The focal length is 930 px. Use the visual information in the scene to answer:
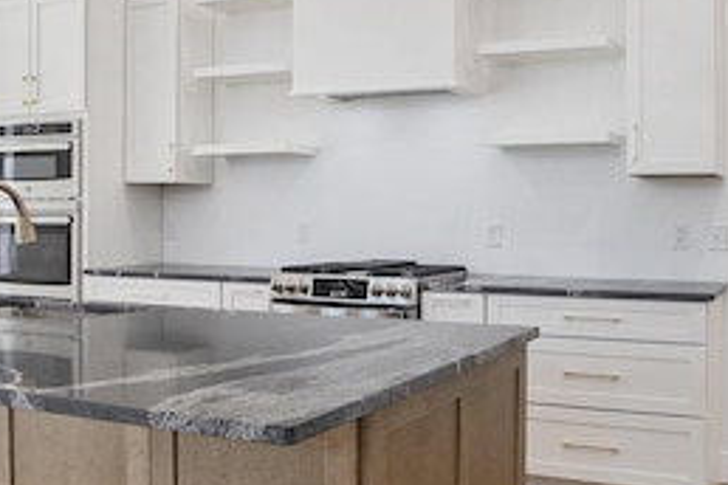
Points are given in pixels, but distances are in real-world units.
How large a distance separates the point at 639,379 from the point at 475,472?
1.70 meters

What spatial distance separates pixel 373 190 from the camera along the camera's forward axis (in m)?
4.69

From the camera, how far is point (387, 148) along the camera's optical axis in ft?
15.2

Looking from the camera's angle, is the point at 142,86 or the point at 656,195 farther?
the point at 142,86

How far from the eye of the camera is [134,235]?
5.14 meters

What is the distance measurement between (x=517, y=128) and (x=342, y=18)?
37.4 inches

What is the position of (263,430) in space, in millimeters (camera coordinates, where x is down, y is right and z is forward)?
(260, -137, 1313)

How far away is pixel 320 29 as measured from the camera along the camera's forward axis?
4312 mm

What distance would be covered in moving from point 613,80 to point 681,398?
1.45 meters

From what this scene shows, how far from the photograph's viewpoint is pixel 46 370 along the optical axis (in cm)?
178

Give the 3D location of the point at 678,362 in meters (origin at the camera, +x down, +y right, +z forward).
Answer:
(0.45, 1.19, 3.49)

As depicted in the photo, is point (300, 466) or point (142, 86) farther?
point (142, 86)

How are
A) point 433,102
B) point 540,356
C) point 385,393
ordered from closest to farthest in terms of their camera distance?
point 385,393
point 540,356
point 433,102

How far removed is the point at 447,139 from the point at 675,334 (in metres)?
1.52

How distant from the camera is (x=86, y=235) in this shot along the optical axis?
4856mm

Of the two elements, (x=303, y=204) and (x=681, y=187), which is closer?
(x=681, y=187)

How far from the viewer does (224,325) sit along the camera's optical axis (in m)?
2.37

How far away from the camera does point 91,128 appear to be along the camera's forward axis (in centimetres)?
487

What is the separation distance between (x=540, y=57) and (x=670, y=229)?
3.16 ft

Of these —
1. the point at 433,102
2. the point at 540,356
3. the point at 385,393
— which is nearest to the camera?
the point at 385,393

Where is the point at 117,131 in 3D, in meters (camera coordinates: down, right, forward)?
(-0.60, -1.31, 5.03)

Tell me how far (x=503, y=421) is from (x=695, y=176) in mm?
2118

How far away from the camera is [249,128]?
16.6 ft
